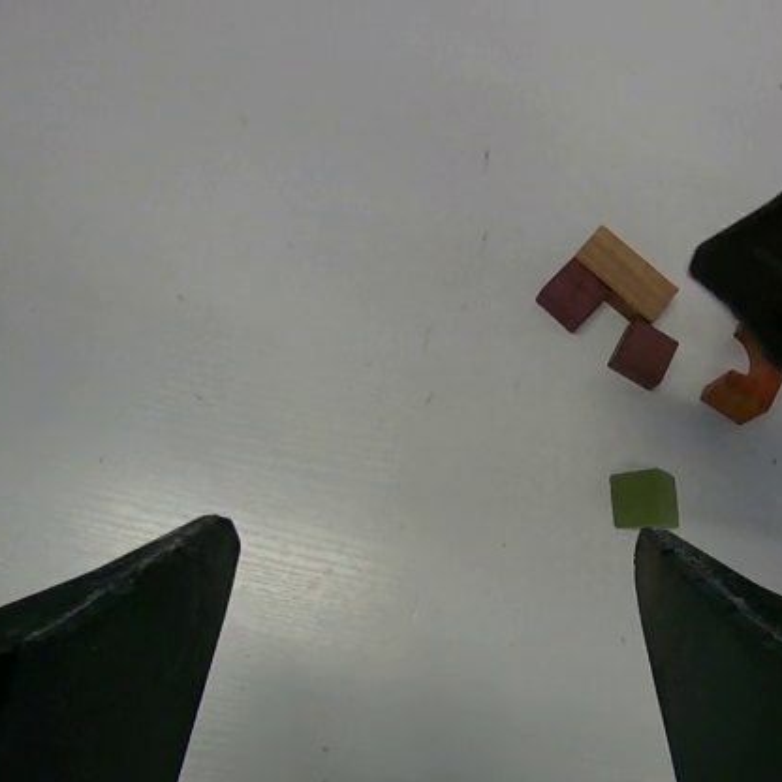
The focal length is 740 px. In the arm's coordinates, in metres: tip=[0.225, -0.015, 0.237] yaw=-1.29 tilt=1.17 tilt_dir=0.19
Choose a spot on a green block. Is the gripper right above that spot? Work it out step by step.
Green block: pixel (643, 499)
Where the gripper would land: (355, 617)
Gap right in the picture ~ 0.150 m
Gap up in the picture ~ 0.064 m
Picture right, in the arm's axes = (cos(yaw), sin(yaw)) = (cos(-1.29), sin(-1.29)) = (0.277, -0.961)
Picture up, in the arm's axes = (-sin(yaw), cos(yaw)) = (0.961, 0.277)
Move = gap right * picture right + gap up * picture up = 0.150 * (0.277, -0.961) + 0.064 * (0.961, 0.277) = (0.103, -0.126) m
Goal = tip + move = (0.225, -0.015) + (0.103, -0.126) = (0.328, -0.141) m
Distance to move = sqrt(0.103**2 + (-0.126)**2) = 0.163 m
Lined up (within 0.02 m)? 0.163 >= 0.02, so no
